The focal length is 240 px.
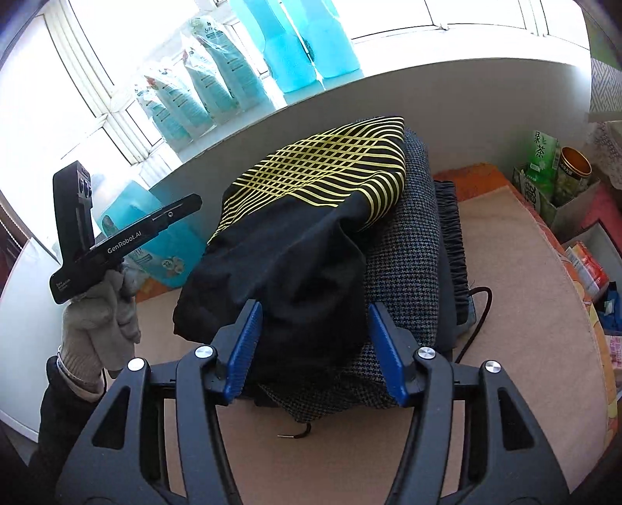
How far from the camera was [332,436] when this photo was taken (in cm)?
17.3

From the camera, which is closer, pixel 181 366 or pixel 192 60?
pixel 181 366

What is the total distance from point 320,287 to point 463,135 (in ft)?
1.092

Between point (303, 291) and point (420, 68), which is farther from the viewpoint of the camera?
point (420, 68)

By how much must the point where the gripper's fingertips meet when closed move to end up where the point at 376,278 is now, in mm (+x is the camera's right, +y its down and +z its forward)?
(35, -17, 2)

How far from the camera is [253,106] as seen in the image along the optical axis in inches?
14.64

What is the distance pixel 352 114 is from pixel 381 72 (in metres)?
0.070

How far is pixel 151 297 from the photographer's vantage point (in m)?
0.453

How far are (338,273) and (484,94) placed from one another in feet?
1.124

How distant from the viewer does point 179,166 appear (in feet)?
1.031

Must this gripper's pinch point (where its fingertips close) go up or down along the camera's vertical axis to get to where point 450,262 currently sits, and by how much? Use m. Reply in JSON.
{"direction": "up", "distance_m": 0.022}

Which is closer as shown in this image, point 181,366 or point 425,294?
point 181,366

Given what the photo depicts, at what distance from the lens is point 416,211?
139 mm

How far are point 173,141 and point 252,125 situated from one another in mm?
272

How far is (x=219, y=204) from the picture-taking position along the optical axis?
0.372 metres

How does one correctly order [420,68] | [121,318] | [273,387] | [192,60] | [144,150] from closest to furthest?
[273,387]
[121,318]
[420,68]
[192,60]
[144,150]

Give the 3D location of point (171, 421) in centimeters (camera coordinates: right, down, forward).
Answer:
(-20.4, 25.6, 22.8)

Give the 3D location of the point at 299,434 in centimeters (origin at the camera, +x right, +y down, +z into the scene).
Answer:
(-1.3, 18.9, 18.2)

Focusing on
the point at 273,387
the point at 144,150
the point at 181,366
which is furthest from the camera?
the point at 144,150

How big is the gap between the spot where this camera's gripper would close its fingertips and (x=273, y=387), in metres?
0.066

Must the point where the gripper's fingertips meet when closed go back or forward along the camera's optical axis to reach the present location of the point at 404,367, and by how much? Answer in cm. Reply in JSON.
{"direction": "back", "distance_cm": 6.2}

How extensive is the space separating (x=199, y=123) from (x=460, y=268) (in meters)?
0.515

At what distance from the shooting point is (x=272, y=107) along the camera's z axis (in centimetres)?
29.0

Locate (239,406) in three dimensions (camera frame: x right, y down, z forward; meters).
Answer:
(-0.085, 0.189, 0.223)

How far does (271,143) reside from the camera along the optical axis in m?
0.298

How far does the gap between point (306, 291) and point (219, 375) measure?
0.061 m

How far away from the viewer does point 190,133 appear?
0.418 meters
